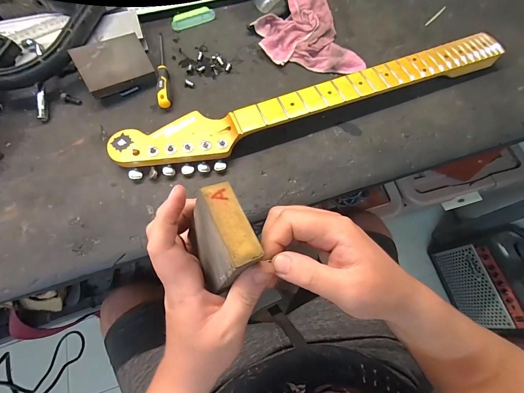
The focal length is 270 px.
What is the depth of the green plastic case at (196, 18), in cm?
49.3
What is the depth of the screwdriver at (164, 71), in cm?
44.3
